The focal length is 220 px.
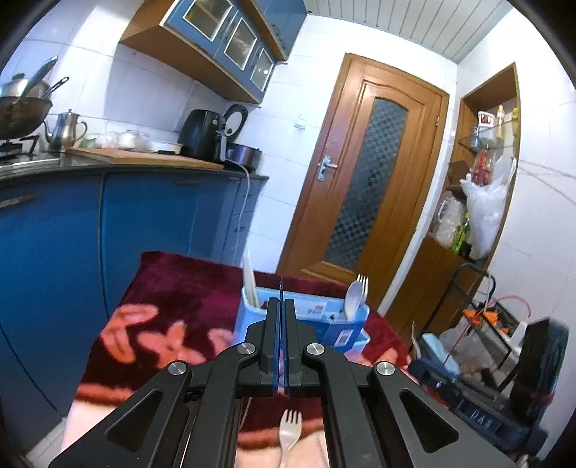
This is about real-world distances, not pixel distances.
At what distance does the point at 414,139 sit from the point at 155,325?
1.713 metres

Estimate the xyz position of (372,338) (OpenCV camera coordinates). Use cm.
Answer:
(18.9, 19.7, 41.9)

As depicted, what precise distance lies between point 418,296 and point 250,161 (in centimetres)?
134.1

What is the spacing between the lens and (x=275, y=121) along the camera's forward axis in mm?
1443

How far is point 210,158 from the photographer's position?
3.583 feet

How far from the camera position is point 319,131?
1397 millimetres

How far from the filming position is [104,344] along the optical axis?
8.50 inches

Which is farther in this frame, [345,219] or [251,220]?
[251,220]

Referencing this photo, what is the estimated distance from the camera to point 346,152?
1376 millimetres

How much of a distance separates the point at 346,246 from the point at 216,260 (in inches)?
35.29

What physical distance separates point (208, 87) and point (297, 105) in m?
0.643

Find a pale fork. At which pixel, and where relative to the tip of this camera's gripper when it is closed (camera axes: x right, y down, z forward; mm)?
[290, 430], offset (8, 179, 62)

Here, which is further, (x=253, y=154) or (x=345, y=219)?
(x=345, y=219)

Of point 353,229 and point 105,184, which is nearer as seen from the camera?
point 105,184

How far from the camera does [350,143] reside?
1.352m

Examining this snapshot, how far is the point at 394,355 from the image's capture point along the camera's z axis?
1.278 feet

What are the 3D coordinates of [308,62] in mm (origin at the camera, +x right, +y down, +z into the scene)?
(191, -1397, 1255)

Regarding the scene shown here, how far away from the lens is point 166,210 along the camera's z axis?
2.296 feet
